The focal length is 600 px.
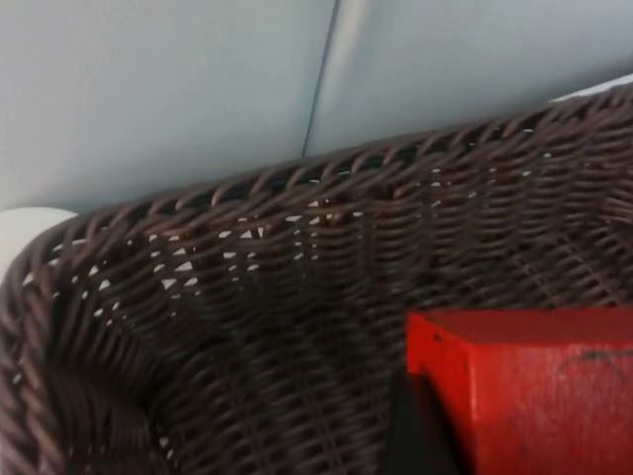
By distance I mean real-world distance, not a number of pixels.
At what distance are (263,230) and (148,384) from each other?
2.66 inches

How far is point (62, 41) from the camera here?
188 mm

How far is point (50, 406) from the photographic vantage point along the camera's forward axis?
0.155 metres

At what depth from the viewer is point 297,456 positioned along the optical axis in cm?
21.1

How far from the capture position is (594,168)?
0.810 ft

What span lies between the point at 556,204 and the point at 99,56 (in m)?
0.184

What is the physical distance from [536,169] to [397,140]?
60 millimetres

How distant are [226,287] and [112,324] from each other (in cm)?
4.1

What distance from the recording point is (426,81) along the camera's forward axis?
0.983 feet

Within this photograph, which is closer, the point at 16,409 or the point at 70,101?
the point at 16,409

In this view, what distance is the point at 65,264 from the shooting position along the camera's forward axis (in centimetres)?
17.1

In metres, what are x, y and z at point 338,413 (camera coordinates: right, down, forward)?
(0.007, 0.059, 0.220)

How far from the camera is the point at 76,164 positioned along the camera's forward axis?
24.3 centimetres

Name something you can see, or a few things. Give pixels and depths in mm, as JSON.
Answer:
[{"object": "red cube", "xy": [534, 397], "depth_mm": 87}]

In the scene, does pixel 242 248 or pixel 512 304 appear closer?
pixel 242 248

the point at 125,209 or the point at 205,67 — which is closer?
the point at 125,209

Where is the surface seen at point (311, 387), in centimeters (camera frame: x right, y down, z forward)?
(-0.4, 5.1, 22.2)

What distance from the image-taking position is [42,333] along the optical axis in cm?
16.2
